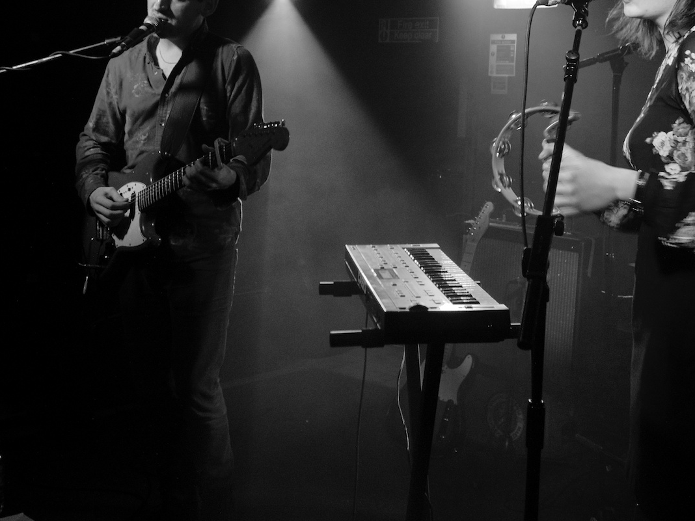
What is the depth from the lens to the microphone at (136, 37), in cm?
312.1
